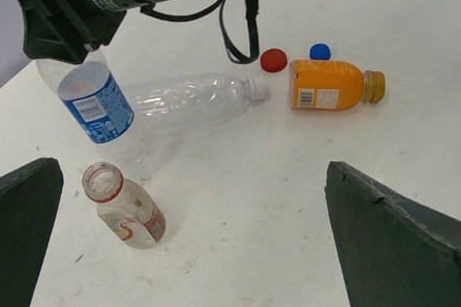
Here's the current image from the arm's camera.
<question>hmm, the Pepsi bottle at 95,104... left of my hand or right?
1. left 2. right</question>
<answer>1</answer>
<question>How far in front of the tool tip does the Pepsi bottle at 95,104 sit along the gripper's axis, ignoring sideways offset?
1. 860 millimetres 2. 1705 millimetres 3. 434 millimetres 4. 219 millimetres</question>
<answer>4</answer>
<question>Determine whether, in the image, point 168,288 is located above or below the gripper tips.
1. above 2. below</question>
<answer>2</answer>
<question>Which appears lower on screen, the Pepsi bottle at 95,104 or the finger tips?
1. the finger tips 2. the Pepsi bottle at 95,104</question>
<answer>1</answer>
